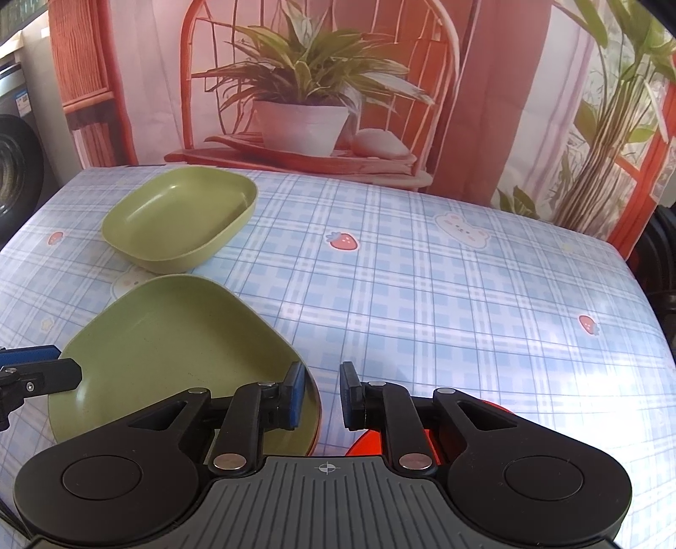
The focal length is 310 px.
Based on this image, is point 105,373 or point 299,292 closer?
point 105,373

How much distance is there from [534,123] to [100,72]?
2.386 feet

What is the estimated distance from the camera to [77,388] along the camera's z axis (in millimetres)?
134

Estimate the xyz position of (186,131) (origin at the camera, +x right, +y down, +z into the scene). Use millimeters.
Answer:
(-237, -280, 453)

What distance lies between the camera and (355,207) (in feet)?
1.090

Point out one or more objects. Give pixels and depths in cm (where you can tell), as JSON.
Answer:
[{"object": "backdrop", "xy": [304, 85], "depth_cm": 37.3}, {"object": "red plate", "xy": [367, 441]}]

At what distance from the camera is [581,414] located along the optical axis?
0.588ft

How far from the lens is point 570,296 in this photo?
0.860 feet

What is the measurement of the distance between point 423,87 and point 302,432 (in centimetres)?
43.8

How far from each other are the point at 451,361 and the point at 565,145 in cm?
43.3

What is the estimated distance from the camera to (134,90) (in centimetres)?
38.1

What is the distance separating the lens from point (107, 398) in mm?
139

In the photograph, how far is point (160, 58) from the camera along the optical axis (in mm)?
341

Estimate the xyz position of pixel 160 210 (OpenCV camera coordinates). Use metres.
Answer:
(-0.180, -0.092, 0.306)

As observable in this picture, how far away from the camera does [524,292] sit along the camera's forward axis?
0.861 feet

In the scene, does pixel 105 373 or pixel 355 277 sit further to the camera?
pixel 355 277

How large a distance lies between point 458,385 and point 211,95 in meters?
0.498

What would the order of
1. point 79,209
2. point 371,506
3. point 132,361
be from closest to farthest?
1. point 371,506
2. point 132,361
3. point 79,209
